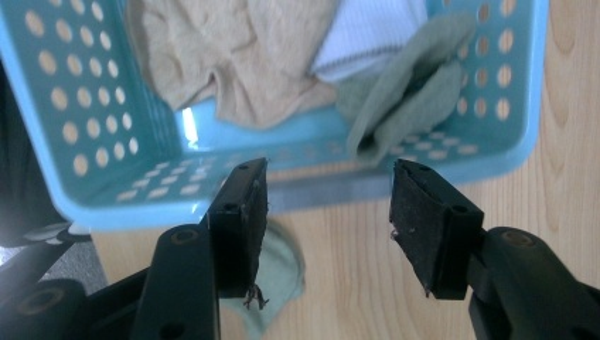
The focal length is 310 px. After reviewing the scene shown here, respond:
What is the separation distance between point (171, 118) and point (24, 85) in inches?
3.39

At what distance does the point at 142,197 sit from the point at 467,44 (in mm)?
181

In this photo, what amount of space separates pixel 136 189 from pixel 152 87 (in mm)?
70

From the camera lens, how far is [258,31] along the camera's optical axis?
17.5cm

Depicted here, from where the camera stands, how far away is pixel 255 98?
19.7 centimetres

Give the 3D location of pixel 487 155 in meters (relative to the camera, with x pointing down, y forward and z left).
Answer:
(-0.007, 0.139, -0.085)

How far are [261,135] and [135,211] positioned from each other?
0.10 metres

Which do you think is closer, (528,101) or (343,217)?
(528,101)

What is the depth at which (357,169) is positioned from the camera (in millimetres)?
147

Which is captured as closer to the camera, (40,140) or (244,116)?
(40,140)

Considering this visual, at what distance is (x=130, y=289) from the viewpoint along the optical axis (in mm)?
65

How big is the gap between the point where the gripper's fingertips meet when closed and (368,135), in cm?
5.4

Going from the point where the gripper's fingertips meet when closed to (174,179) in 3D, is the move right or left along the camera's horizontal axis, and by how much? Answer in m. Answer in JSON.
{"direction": "left", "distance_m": 0.075}

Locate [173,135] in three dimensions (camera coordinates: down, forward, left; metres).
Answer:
(-0.023, 0.204, 0.084)

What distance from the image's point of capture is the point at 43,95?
0.411ft

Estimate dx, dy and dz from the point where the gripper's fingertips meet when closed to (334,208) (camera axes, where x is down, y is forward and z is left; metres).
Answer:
(0.022, 0.115, -0.017)

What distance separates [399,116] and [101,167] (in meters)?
0.15

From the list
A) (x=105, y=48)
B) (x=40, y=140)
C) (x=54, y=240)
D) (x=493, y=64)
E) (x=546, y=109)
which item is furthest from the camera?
(x=54, y=240)

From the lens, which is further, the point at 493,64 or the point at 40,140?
the point at 493,64

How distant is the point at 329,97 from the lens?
192 millimetres

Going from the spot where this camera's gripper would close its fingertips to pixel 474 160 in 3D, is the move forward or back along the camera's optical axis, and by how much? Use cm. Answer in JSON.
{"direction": "forward", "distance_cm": 2.5}

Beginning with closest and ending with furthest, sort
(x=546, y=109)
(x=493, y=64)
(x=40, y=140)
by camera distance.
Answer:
(x=40, y=140) → (x=493, y=64) → (x=546, y=109)

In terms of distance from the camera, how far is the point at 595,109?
8.63 inches

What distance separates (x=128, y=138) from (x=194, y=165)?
41mm

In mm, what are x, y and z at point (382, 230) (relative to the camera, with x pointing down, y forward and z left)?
(46, 235, -64)

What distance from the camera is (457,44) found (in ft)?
0.52

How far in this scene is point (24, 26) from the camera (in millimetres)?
121
